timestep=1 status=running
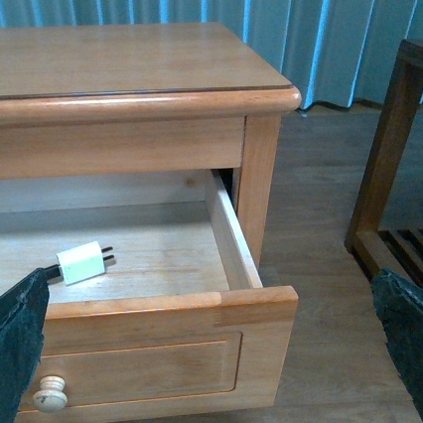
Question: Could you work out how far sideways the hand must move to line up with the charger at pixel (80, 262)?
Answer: 11.0 cm to the left

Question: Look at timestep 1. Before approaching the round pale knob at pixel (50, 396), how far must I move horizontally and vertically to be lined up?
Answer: 9.8 cm to the left / 20.6 cm down

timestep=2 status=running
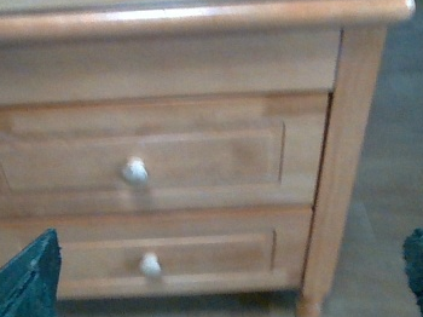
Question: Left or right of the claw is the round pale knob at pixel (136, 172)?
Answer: left

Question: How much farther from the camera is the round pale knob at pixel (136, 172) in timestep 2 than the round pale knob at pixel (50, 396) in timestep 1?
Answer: 18.3 cm

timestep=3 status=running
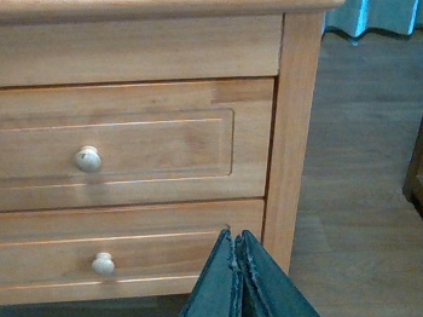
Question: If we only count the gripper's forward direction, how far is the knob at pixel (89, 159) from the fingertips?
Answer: 31.6 cm

